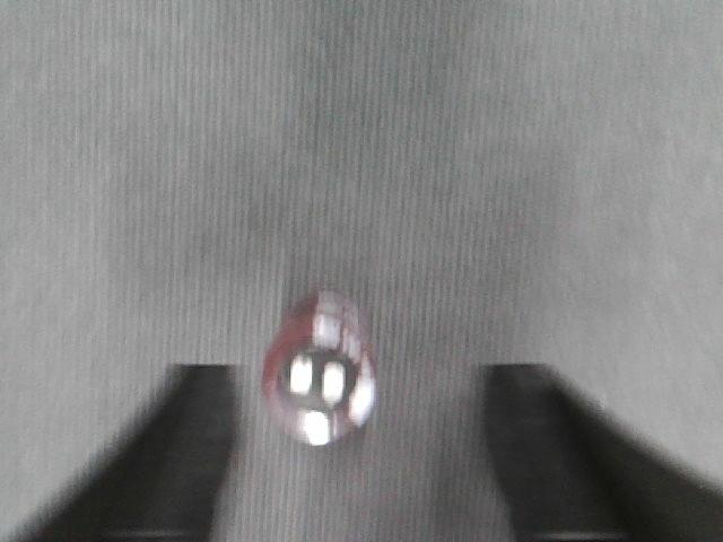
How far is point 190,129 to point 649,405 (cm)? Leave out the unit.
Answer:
15.9
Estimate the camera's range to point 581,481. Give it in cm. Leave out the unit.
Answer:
7.9
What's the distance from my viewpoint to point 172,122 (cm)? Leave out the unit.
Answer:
16.2
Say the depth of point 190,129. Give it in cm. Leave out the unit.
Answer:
16.3
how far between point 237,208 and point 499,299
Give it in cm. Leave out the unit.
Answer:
8.2
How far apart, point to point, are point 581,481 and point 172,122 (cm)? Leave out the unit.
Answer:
13.7
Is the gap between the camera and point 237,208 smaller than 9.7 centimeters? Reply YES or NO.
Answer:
NO
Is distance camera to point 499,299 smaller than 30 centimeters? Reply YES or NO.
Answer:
YES
